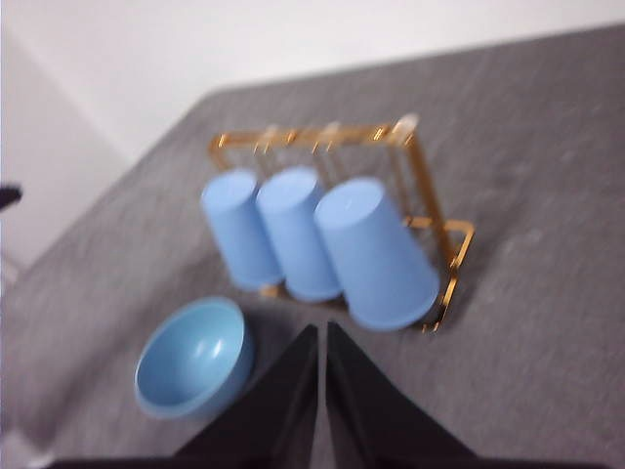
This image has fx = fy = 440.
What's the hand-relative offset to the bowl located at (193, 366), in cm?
13.4 centimeters to the left, 22.9 centimeters down and 28.1 centimeters forward
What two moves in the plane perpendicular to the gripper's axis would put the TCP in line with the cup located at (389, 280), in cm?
5.3 centimeters to the right and 8.5 centimeters down
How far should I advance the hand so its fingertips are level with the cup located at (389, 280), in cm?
20.0 centimeters
